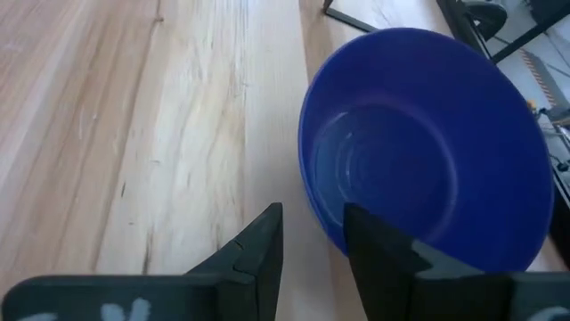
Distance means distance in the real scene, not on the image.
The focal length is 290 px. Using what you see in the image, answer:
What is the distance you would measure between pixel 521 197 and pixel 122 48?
0.20m

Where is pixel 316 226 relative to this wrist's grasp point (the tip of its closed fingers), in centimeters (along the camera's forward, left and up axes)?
(3.5, -0.5, -1.4)

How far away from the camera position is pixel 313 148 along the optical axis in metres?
0.14

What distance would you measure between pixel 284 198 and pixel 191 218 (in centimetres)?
4.6

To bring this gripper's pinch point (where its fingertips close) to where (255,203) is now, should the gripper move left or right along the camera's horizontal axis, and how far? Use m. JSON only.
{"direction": "left", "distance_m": 0.025}

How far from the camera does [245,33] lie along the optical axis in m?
0.19

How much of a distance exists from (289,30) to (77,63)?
0.14 meters

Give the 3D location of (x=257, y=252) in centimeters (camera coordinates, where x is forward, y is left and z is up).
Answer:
(6.8, 0.7, -2.1)

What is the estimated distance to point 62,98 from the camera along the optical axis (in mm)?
120

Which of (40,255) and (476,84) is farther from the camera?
(476,84)

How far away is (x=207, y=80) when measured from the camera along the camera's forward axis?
0.16 metres

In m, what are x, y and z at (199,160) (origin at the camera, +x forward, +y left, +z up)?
(0.134, 0.040, 0.001)

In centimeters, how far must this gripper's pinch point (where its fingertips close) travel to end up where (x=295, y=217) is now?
3.4

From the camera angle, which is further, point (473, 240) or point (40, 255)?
point (473, 240)

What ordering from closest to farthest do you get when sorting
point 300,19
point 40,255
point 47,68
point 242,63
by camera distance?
point 40,255 < point 47,68 < point 242,63 < point 300,19

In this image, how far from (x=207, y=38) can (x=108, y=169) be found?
0.10 m

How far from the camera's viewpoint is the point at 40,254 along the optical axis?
9.4cm

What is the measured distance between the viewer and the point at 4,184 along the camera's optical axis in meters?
0.10

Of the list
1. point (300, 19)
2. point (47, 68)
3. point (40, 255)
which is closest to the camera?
point (40, 255)

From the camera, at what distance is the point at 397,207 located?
144 mm

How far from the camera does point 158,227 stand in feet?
0.37

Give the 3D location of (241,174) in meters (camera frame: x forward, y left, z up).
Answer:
(0.140, 0.021, -0.006)

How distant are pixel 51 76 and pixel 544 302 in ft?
0.55

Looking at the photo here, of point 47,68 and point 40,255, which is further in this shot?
point 47,68

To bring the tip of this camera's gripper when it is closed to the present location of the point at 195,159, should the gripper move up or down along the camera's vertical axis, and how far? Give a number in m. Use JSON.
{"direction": "up", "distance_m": 0.020}

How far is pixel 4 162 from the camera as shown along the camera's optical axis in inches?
3.99

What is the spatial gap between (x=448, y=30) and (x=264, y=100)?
31.4 cm
